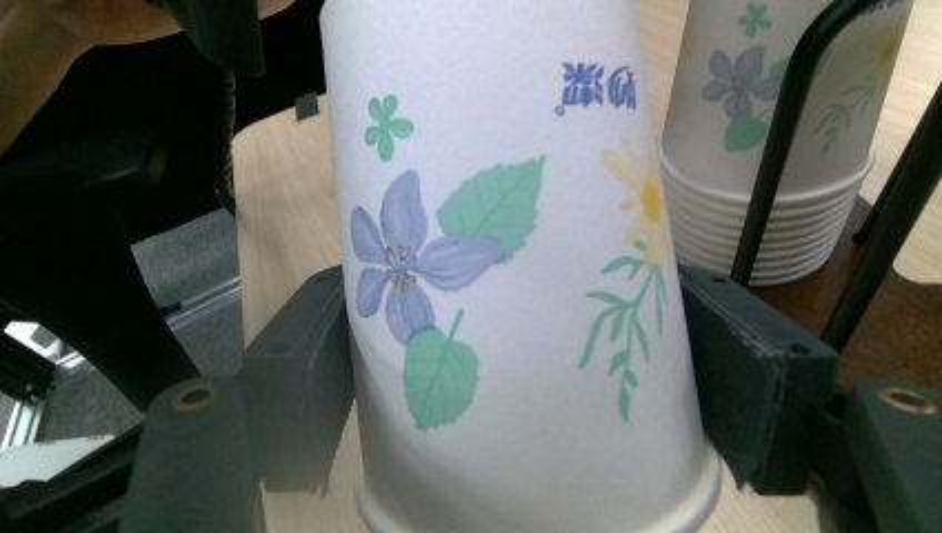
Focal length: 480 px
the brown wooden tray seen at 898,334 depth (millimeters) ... 167
